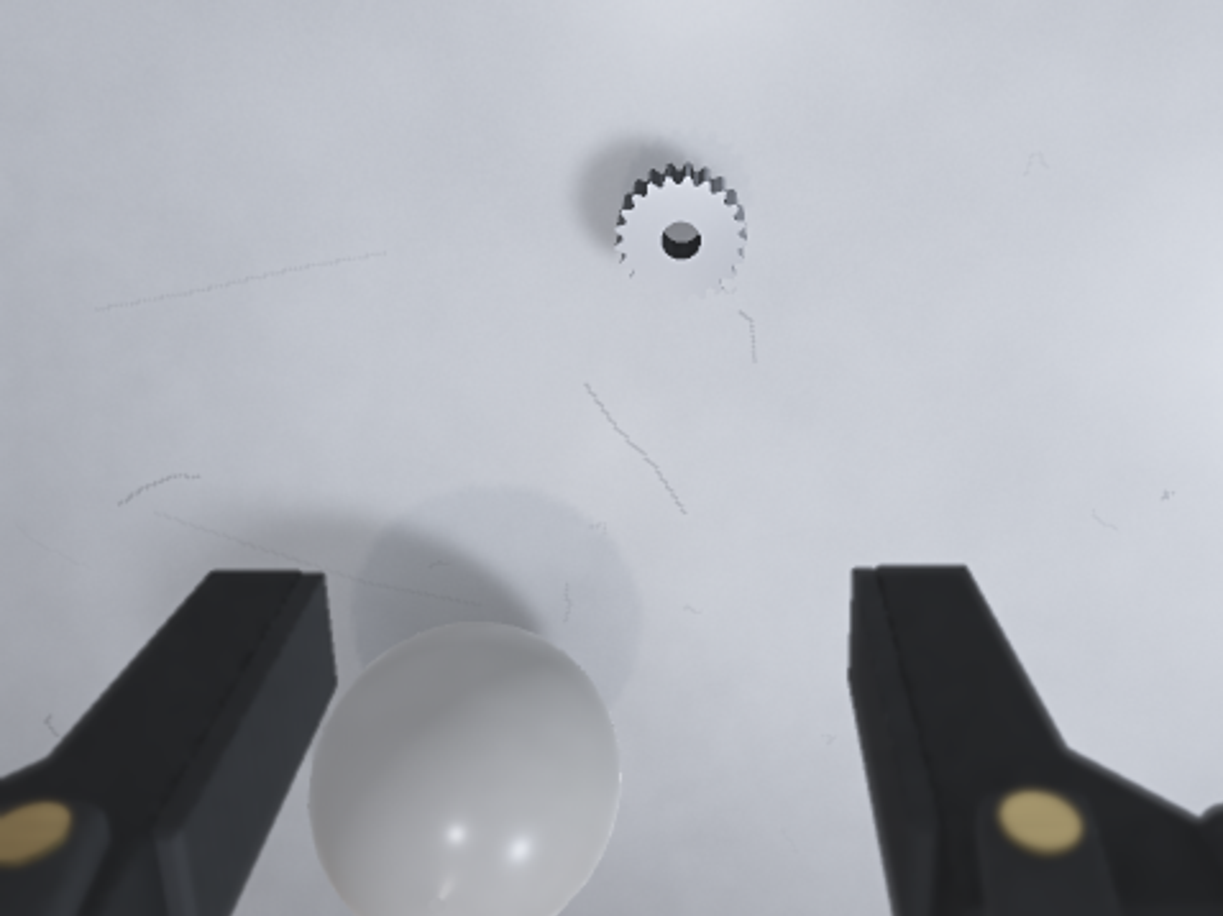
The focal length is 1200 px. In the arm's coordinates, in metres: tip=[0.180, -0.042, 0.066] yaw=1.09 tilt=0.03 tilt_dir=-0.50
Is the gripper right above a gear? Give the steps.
Gear: pixel (669, 254)
Going straight down, the gripper lands at: (644, 253)
Offset right in the image ≈ 0.004 m
Offset up in the image ≈ 0.000 m
Image right, in the arm's axes = (cos(yaw), sin(yaw)) = (cos(1.09), sin(1.09)) = (0.462, 0.887)
Image up, in the arm's axes = (-sin(yaw), cos(yaw)) = (-0.887, 0.462)
Move = offset right * image right + offset up * image up = 0.004 * (0.462, 0.887) + 0.000 * (-0.887, 0.462) = (0.002, 0.004) m
Goal = tip + move = (0.180, -0.042) + (0.002, 0.004) = (0.182, -0.038) m
Length of the move = sqrt(0.002^2 + 0.004^2) = 0.004 m
Lined up (within 0.02 m)? 0.004 < 0.02, so yes
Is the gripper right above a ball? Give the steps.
Ball: pixel (464, 786)
Going straight down, the gripper lands at: (644, 253)
Offset right in the image ≈ -0.030 m
Offset up in the image ≈ -0.079 m
Image right, in the arm's axes = (cos(yaw), sin(yaw)) = (cos(1.09), sin(1.09)) = (0.462, 0.887)
Image up, in the arm's axes = (-sin(yaw), cos(yaw)) = (-0.887, 0.462)
Move = offset right * image right + offset up * image up = -0.030 * (0.462, 0.887) + (-0.079) * (-0.887, 0.462) = (0.056, -0.063) m
Goal = tip + move = (0.180, -0.042) + (0.056, -0.063) = (0.236, -0.105) m
Length of the move = sqrt(0.056^2 + (-0.063)^2) = 0.084 m
Lined up (within 0.02 m)? 0.084 >= 0.02, so no
